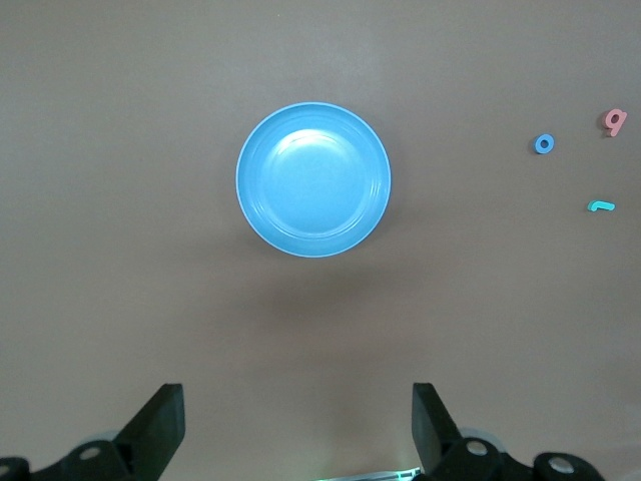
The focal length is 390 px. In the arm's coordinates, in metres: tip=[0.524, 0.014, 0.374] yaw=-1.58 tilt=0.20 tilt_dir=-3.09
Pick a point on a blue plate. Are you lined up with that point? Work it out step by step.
Blue plate: pixel (314, 177)
Going straight down, the gripper lands at: (311, 213)
Offset right in the picture ~ 0.007 m
Offset up in the picture ~ 0.047 m
Picture right, in the arm's axes = (cos(yaw), sin(yaw)) = (cos(-1.58), sin(-1.58)) = (-0.009, -1.000)
Picture up, in the arm's axes = (-sin(yaw), cos(yaw)) = (1.000, -0.009)
Move = offset right * picture right + offset up * picture up = 0.007 * (-0.009, -1.000) + 0.047 * (1.000, -0.009) = (0.047, -0.007) m
Goal = tip + move = (0.524, 0.014) + (0.047, -0.007) = (0.571, 0.007) m
Distance to move = sqrt(0.047**2 + (-0.007)**2) = 0.048 m
Lined up (within 0.02 m)? 0.048 >= 0.02, so no
